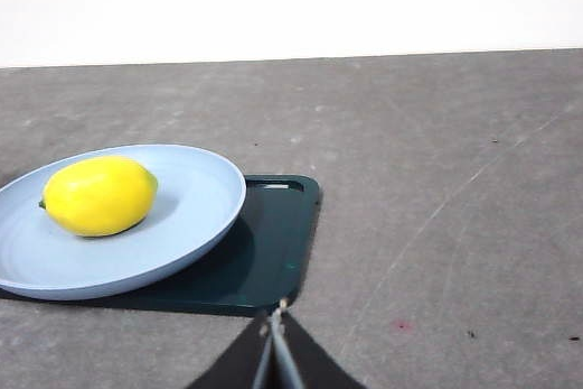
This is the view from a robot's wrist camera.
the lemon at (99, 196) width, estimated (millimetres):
73
